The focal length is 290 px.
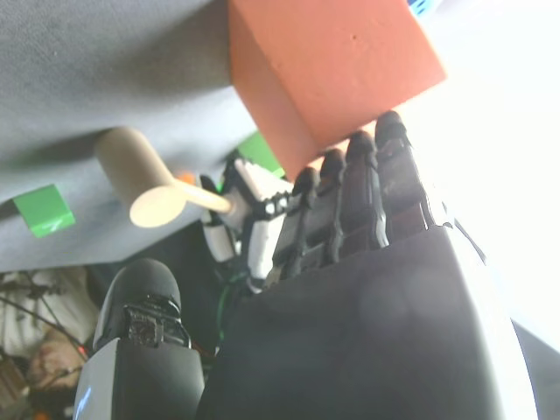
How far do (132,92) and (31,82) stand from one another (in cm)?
5.9

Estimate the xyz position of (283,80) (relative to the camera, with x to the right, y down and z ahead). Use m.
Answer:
(-0.009, -0.082, 0.166)

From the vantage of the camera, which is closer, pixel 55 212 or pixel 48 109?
pixel 48 109

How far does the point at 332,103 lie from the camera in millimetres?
167

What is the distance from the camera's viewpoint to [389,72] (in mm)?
174

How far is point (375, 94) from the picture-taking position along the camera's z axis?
0.172m

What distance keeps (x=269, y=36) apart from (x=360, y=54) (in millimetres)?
54

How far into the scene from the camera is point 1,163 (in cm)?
18.3

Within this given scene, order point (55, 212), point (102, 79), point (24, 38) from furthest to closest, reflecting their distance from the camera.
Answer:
1. point (55, 212)
2. point (102, 79)
3. point (24, 38)

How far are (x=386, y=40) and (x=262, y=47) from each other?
0.247 ft

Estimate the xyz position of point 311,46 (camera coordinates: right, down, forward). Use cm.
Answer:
(0.7, -10.3, 16.8)

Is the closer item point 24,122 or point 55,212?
point 24,122

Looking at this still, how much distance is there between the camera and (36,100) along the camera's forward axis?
0.511 feet

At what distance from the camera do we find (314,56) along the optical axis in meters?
0.168

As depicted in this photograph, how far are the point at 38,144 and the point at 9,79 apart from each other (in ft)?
0.210

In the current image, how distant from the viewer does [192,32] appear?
0.179 metres

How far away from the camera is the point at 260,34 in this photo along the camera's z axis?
0.542ft

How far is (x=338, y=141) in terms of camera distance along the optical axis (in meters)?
0.167

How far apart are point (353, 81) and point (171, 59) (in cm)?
12.1

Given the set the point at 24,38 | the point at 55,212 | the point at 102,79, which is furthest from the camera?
the point at 55,212

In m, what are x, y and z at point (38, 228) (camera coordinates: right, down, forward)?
(-0.212, 0.004, 0.231)

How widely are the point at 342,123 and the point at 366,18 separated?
0.067 meters
